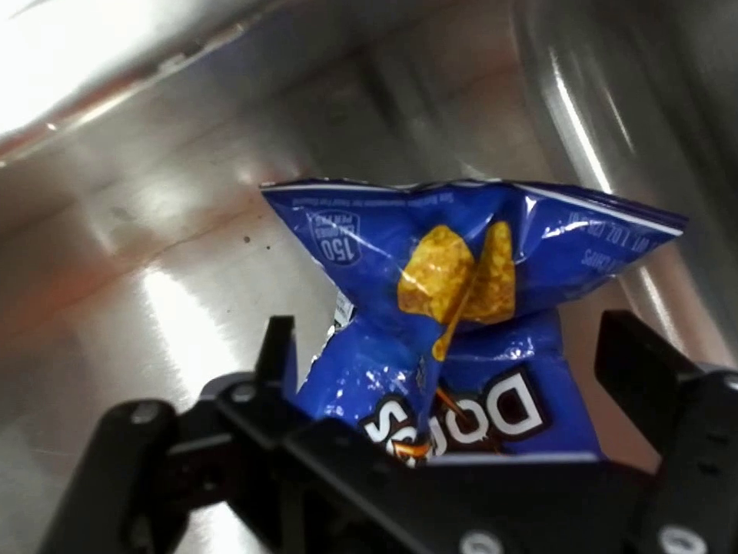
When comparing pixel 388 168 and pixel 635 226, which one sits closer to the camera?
pixel 635 226

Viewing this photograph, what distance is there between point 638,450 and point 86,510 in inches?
8.68

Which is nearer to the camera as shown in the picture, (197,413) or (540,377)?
(197,413)

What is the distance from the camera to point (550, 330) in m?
0.20

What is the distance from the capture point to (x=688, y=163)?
0.665ft

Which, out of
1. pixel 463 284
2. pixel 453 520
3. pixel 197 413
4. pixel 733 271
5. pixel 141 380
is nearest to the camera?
pixel 453 520

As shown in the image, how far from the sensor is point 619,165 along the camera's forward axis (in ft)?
0.71

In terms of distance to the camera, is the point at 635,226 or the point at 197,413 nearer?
the point at 197,413

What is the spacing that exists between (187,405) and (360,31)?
166 millimetres

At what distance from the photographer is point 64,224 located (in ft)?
0.73

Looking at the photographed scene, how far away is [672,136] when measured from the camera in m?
0.20

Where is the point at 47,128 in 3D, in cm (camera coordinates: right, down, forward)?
(-7.8, -3.6, 13.2)

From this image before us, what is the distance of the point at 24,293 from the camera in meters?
0.23

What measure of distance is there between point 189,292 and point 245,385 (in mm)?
128

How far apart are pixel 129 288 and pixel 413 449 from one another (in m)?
0.14

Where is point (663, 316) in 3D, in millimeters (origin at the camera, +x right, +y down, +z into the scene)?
(115, 16, 227)

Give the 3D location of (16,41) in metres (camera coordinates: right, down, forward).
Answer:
(-0.081, -0.054, 0.126)

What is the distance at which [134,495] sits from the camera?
0.281 ft

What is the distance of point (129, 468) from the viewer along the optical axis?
0.09 meters

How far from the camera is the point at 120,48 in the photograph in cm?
12.7

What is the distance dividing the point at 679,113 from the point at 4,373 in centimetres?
28.5

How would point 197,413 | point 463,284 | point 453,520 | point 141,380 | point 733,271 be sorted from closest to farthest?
point 453,520, point 197,413, point 463,284, point 733,271, point 141,380

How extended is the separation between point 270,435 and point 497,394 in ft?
0.39
